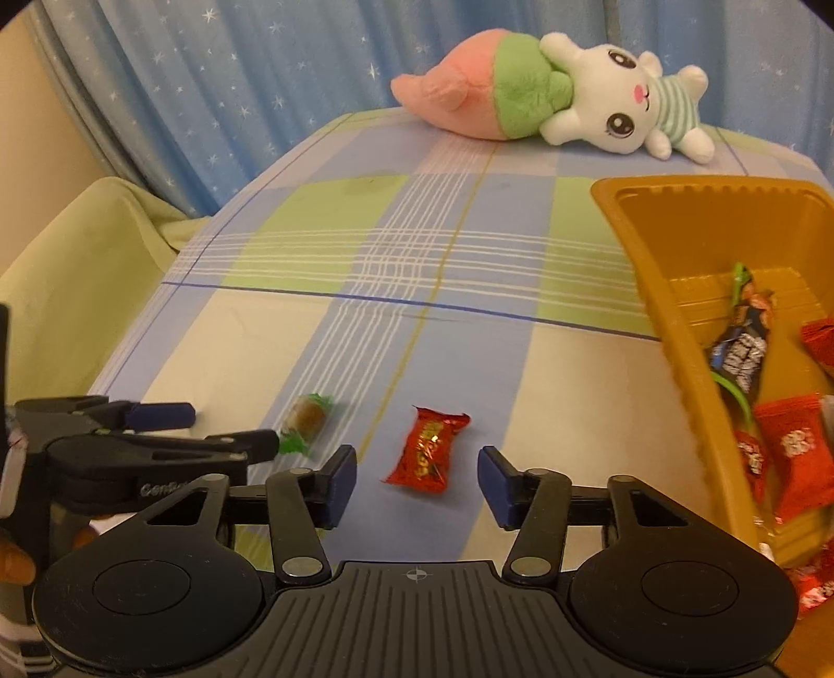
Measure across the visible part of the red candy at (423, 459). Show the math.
True span ≈ 3.9 cm
Endpoints: (414, 488), (440, 413)
Span in the image = sqrt((440 - 414)^2 + (488 - 413)^2) = 79 px
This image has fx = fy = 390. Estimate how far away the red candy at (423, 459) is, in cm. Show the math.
Depth = focal length * true span / span in the image = 390 * 3.9 / 79 = 19.3 cm
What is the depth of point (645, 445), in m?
0.167
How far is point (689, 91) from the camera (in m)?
0.257
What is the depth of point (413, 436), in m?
0.187
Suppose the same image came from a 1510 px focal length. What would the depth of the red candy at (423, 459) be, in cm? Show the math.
Depth = focal length * true span / span in the image = 1510 * 3.9 / 79 = 74.5 cm
